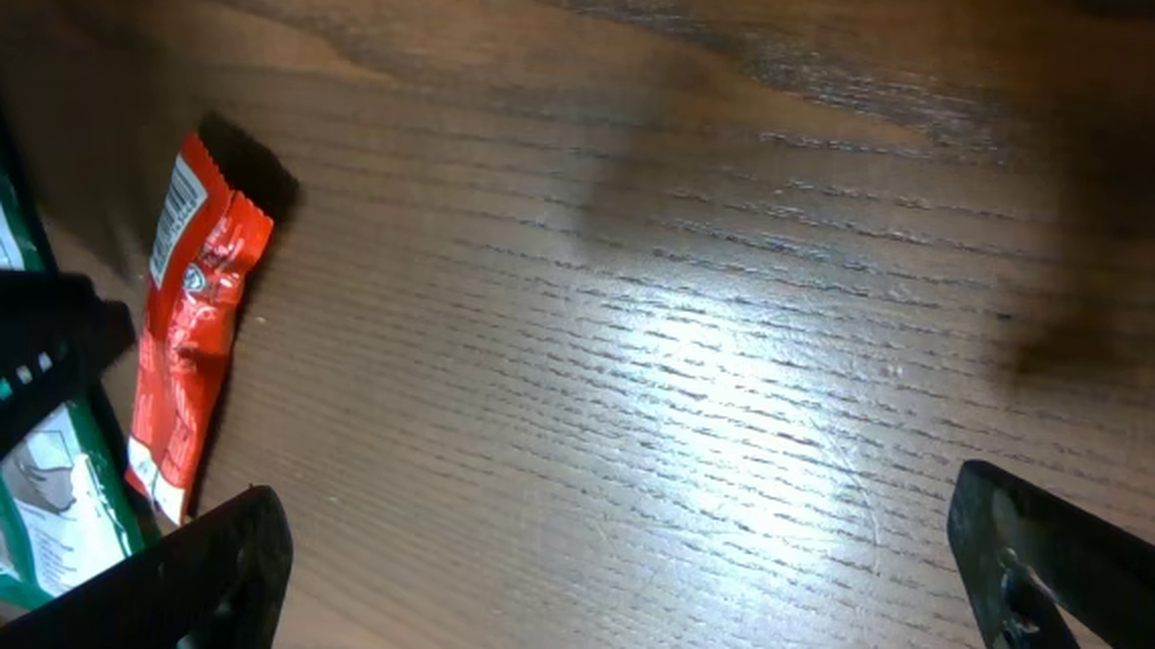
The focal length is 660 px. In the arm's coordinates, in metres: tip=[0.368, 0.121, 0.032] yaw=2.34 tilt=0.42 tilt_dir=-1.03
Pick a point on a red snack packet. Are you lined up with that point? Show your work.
Red snack packet: pixel (215, 231)
Where the gripper would land: (689, 397)
Gap right in the image: about -0.116 m
Gap up in the image: about 0.025 m
Image right, in the arm's axes = (cos(yaw), sin(yaw)) = (cos(2.34), sin(2.34)) = (-0.696, 0.718)
Image up, in the arm's axes = (-sin(yaw), cos(yaw)) = (-0.718, -0.696)
Move = gap right * image right + gap up * image up = -0.116 * (-0.696, 0.718) + 0.025 * (-0.718, -0.696) = (0.063, -0.101) m
Target = tip + move = (0.368, 0.121) + (0.063, -0.101) = (0.431, 0.020) m
Length of the move = sqrt(0.063^2 + (-0.101)^2) = 0.119 m
Lined up (within 0.02 m)? 0.119 >= 0.02, so no
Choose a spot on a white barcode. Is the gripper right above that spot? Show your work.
White barcode: pixel (189, 195)
Where the gripper would land: (689, 397)
Gap right in the image: about -0.127 m
Gap up in the image: about 0.033 m
Image right, in the arm's axes = (cos(yaw), sin(yaw)) = (cos(2.34), sin(2.34)) = (-0.696, 0.718)
Image up, in the arm's axes = (-sin(yaw), cos(yaw)) = (-0.718, -0.696)
Move = gap right * image right + gap up * image up = -0.127 * (-0.696, 0.718) + 0.033 * (-0.718, -0.696) = (0.065, -0.114) m
Target = tip + move = (0.368, 0.121) + (0.065, -0.114) = (0.433, 0.007) m
Length of the move = sqrt(0.065^2 + (-0.114)^2) = 0.131 m
Lined up (within 0.02 m)? 0.131 >= 0.02, so no
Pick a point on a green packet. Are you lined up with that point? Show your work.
Green packet: pixel (53, 528)
Where the gripper would land: (689, 397)
Gap right in the image: about -0.247 m
Gap up in the image: about -0.107 m
Image right, in the arm's axes = (cos(yaw), sin(yaw)) = (cos(2.34), sin(2.34)) = (-0.696, 0.718)
Image up, in the arm's axes = (-sin(yaw), cos(yaw)) = (-0.718, -0.696)
Move = gap right * image right + gap up * image up = -0.247 * (-0.696, 0.718) + (-0.107) * (-0.718, -0.696) = (0.249, -0.103) m
Target = tip + move = (0.368, 0.121) + (0.249, -0.103) = (0.617, 0.018) m
Length of the move = sqrt(0.249^2 + (-0.103)^2) = 0.269 m
Lined up (within 0.02 m)? 0.269 >= 0.02, so no
